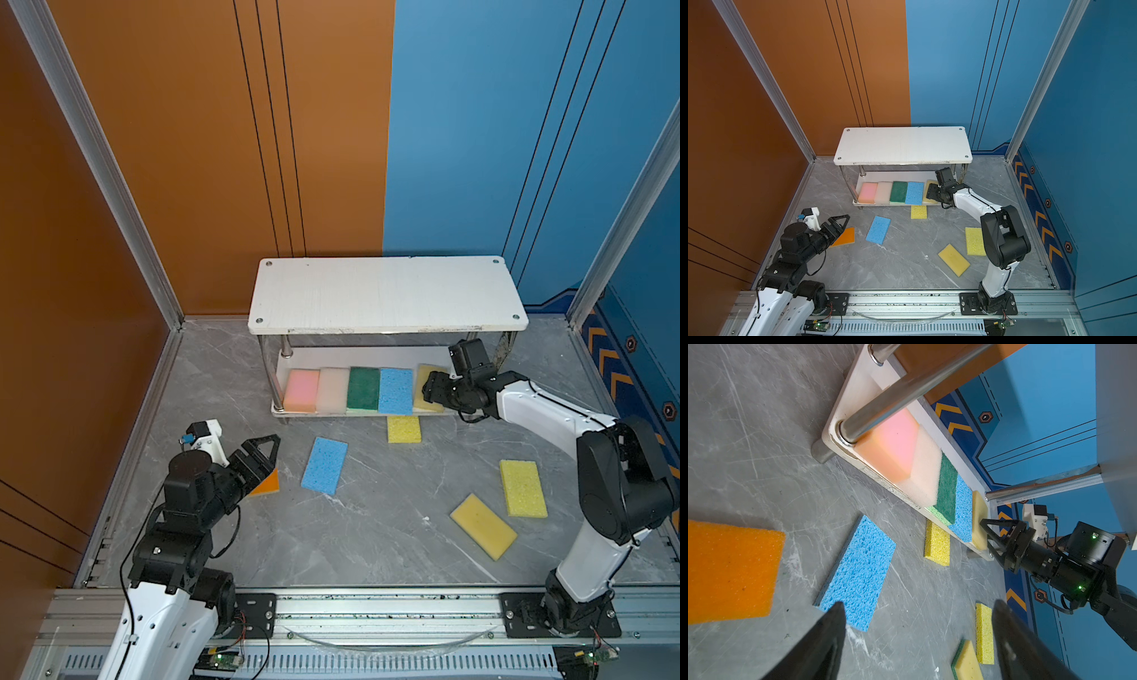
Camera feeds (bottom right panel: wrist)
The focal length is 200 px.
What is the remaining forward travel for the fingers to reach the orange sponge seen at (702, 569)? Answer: 53 mm
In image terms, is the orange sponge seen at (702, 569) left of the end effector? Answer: yes
